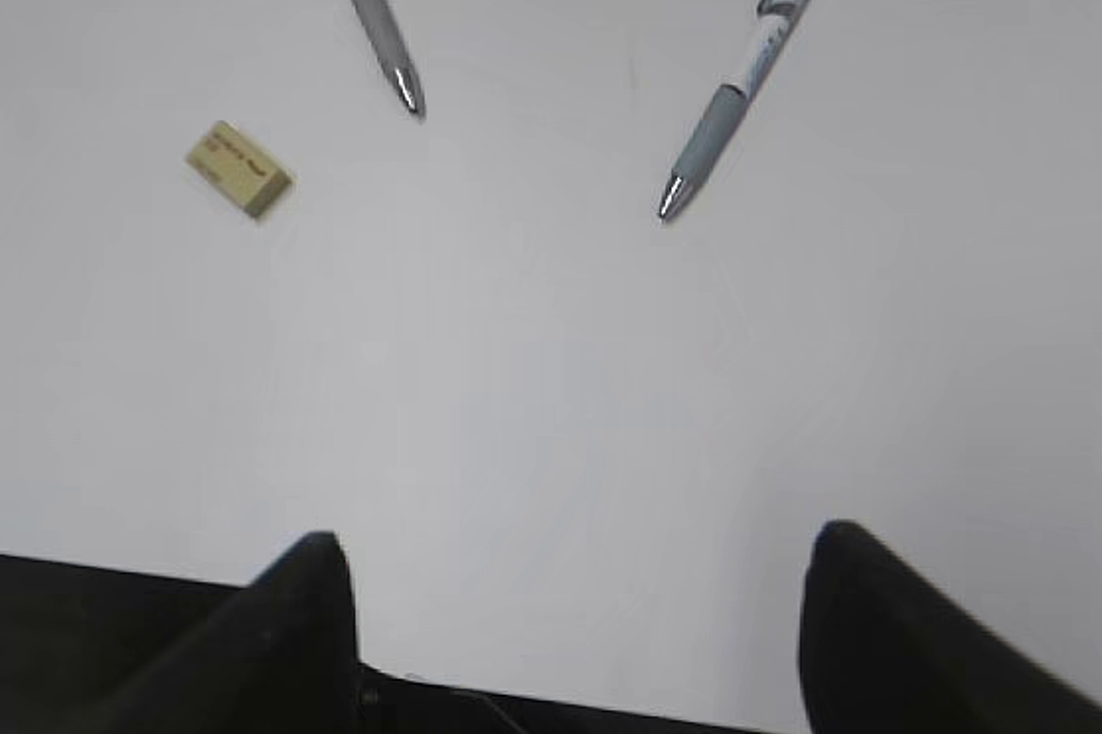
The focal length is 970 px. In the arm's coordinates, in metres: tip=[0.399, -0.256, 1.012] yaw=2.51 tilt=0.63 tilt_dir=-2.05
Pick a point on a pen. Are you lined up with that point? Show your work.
Pen: at (702, 148)
Spot straight below the gripper: (639, 596)
Error right in the image ≈ 0.026 m
Error up in the image ≈ 0.160 m
Image right, in the arm's axes = (cos(yaw), sin(yaw)) = (cos(2.51), sin(2.51)) = (-0.807, 0.590)
Image up, in the arm's axes = (-sin(yaw), cos(yaw)) = (-0.590, -0.807)
Move = error right × image right + error up × image up = 0.026 × (-0.807, 0.590) + 0.160 × (-0.590, -0.807) = (-0.115, -0.114) m
Goal = tip + move = (0.399, -0.256) + (-0.115, -0.114) = (0.284, -0.370) m
Length of the move = √((-0.115)² + (-0.114)²) = 0.162 m
Lined up (within 0.02 m)? 0.162 ≥ 0.02, so no
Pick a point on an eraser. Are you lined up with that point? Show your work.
Eraser: at (228, 158)
Spot straight below the gripper: (639, 596)
Error right in the image ≈ -0.150 m
Error up in the image ≈ 0.161 m
Image right, in the arm's axes = (cos(yaw), sin(yaw)) = (cos(2.51), sin(2.51)) = (-0.807, 0.590)
Image up, in the arm's axes = (-sin(yaw), cos(yaw)) = (-0.590, -0.807)
Move = error right × image right + error up × image up = -0.150 × (-0.807, 0.590) + 0.161 × (-0.590, -0.807) = (0.026, -0.218) m
Goal = tip + move = (0.399, -0.256) + (0.026, -0.218) = (0.425, -0.474) m
Length of the move = √(0.026² + (-0.218)²) = 0.220 m
Lined up (within 0.02 m)? 0.220 ≥ 0.02, so no
